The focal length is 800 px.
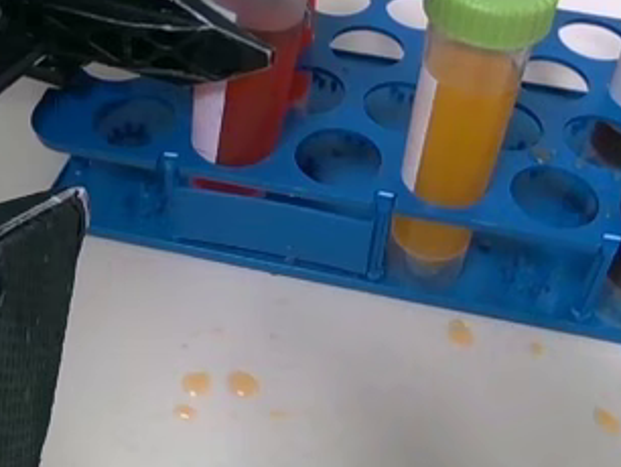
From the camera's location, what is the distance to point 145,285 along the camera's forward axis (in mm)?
279

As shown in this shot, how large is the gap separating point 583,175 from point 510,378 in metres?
0.071

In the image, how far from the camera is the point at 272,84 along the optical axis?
245 millimetres

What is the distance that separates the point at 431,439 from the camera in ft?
0.812

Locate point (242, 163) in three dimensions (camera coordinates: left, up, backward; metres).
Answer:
(0.022, 0.023, -0.262)

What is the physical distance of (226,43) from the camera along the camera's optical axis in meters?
0.226

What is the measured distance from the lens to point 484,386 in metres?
0.262

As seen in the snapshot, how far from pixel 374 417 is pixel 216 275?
0.245 feet

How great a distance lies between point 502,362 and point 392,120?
9.2cm

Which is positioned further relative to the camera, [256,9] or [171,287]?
[171,287]

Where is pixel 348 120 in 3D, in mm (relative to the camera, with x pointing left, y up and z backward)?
(-13, 40, -278)

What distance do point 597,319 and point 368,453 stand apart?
93mm

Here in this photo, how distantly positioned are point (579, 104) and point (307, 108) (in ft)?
0.328

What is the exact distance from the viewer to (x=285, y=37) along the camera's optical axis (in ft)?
0.771

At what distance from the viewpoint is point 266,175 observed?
259mm

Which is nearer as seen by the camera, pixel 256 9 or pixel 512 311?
pixel 256 9

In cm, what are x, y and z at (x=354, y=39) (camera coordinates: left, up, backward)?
(-1.8, 8.0, -32.2)

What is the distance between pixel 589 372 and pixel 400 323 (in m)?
0.063

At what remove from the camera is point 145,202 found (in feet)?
0.945

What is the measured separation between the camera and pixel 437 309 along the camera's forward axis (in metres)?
0.281
